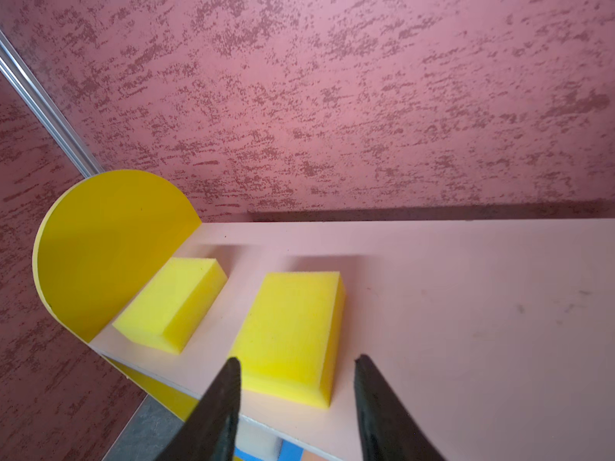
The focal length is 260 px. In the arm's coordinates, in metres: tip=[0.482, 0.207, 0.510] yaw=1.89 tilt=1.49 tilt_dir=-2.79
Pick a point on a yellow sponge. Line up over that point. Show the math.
Yellow sponge: at (289, 319)
Where the gripper would land: below the image
Gap right in the image ≈ -0.022 m
Gap up in the image ≈ 0.075 m
Image right, in the arm's axes = (cos(yaw), sin(yaw)) = (cos(1.89), sin(1.89)) = (-0.314, 0.949)
Image up, in the arm's axes = (-sin(yaw), cos(yaw)) = (-0.949, -0.314)
Move = gap right × image right + gap up × image up = -0.022 × (-0.314, 0.949) + 0.075 × (-0.949, -0.314) = (-0.064, -0.044) m
New position = tip + move = (0.482, 0.207) + (-0.064, -0.044) = (0.418, 0.163) m
Length of the move = √((-0.064)² + (-0.044)²) = 0.078 m
Lined up before the move (within 0.02 m)? 0.078 ≥ 0.02, so no
